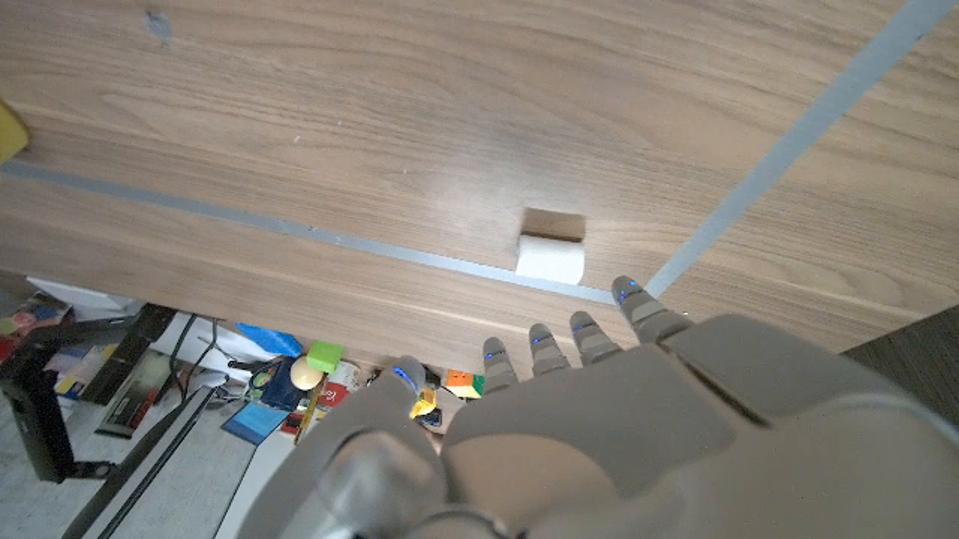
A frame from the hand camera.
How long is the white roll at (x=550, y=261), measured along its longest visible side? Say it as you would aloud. Five centimetres.
